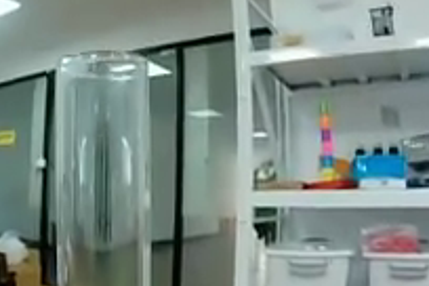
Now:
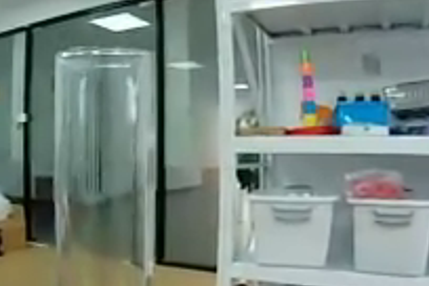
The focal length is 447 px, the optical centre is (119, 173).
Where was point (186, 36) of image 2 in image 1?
[205, 86]
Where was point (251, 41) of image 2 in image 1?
[270, 93]
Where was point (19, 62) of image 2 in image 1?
[40, 106]
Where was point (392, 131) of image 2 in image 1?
[409, 184]
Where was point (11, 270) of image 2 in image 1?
out of view
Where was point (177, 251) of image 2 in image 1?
out of view
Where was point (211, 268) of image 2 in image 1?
out of view
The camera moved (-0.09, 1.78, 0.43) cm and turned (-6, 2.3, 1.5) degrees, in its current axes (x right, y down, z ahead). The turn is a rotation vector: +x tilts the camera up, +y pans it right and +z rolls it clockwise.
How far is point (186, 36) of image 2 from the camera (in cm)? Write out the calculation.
In image 1: (205, 86)
Lens distortion: too large to triangulate
Depth by eye: about 346.8 cm
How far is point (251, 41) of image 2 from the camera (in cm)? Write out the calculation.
In image 1: (270, 93)
Lens distortion: too large to triangulate
Depth by eye: about 166.9 cm
